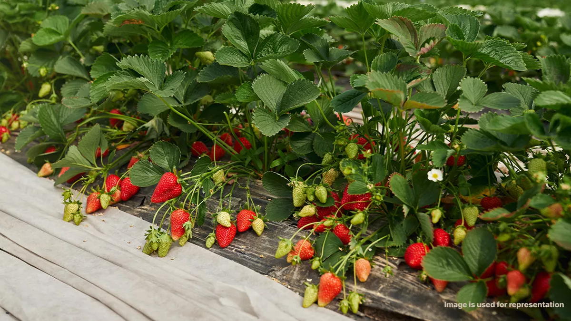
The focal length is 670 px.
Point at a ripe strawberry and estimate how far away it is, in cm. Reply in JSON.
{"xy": [328, 288], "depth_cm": 80.2}
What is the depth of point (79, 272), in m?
0.901
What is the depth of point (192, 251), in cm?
93.5
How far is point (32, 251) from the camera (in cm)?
96.0
